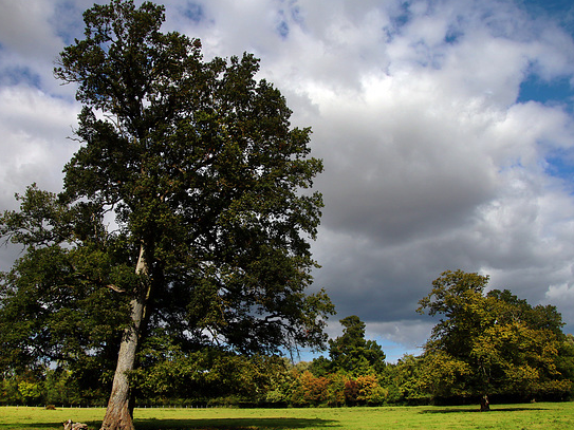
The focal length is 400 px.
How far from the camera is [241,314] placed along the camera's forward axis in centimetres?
2107

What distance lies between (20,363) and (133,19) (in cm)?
1861

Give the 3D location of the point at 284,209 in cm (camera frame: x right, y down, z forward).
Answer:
(-13, -30, 2288)

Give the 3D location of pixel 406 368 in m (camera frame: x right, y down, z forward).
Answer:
(22.68, 29.16, 77.23)

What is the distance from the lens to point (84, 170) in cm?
2194

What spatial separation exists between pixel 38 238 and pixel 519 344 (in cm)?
4239

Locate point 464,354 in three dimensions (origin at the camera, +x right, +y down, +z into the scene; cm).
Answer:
(1790, 1408, 4104)

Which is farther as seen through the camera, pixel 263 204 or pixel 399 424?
pixel 399 424

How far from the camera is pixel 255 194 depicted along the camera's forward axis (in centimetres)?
2103

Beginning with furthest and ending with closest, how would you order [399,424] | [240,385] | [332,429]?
[399,424], [332,429], [240,385]

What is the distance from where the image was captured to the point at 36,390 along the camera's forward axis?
20.9 meters

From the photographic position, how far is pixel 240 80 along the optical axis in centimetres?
2281

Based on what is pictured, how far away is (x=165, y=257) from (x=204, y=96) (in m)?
9.84

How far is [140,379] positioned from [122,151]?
11.8m

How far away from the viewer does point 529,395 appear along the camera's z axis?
66122mm

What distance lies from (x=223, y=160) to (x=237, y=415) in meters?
40.3

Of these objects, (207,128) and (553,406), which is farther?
(553,406)

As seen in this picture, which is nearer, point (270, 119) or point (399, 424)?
point (270, 119)

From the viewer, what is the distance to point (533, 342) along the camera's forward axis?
134 ft

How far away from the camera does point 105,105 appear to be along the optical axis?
903 inches

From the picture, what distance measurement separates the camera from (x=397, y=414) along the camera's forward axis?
44.3 metres

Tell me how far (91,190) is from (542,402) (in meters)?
79.1

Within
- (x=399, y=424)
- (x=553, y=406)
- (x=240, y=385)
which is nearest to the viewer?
(x=240, y=385)
